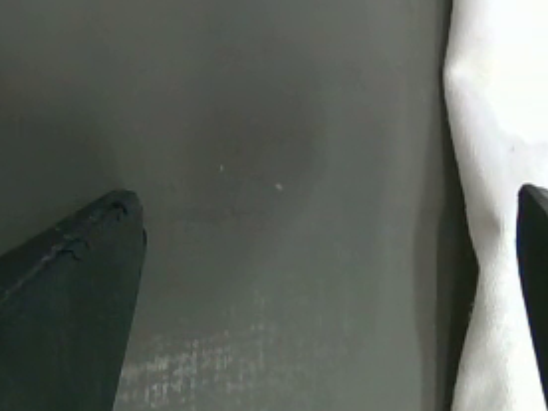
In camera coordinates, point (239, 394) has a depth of 17.4 cm.
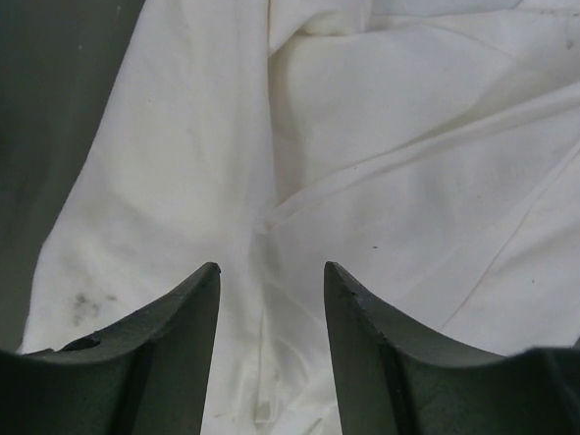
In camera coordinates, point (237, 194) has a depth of 17.1 cm.
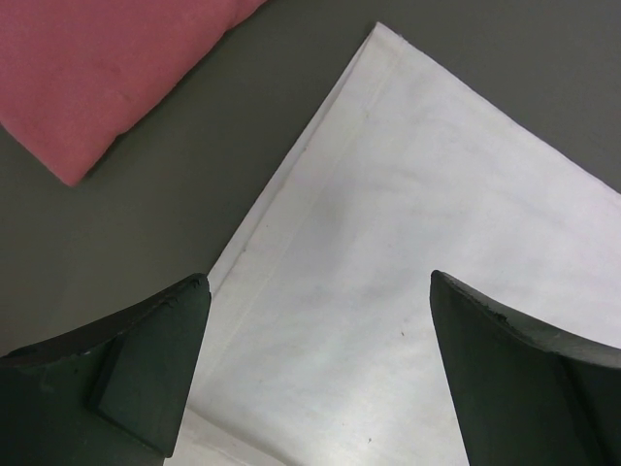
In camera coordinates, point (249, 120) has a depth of 21.5 cm.
